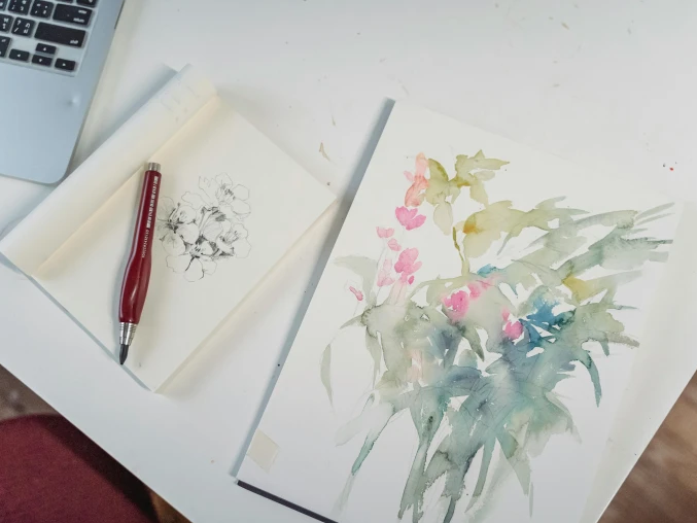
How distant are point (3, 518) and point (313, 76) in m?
0.55

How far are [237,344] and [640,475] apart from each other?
2.38 feet

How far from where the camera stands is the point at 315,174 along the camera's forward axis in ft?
1.73

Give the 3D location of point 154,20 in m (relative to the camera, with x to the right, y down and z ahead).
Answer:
(-0.19, -0.24, 0.56)

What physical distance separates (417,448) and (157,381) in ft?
0.72

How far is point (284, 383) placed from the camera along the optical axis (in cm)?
48

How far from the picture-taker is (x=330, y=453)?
0.47 m

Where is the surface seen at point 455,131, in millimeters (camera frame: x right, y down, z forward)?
(99, -120, 526)

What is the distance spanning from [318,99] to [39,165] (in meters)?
0.26

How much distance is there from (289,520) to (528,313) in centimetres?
26

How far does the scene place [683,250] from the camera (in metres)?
0.51

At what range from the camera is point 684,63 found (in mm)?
545

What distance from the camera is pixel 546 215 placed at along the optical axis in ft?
1.65

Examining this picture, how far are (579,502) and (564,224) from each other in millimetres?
229

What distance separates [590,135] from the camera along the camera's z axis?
54 cm

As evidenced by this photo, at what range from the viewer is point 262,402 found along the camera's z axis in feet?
1.59

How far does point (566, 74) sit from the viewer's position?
55 centimetres

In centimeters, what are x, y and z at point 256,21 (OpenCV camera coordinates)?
(-9, -24, 56)
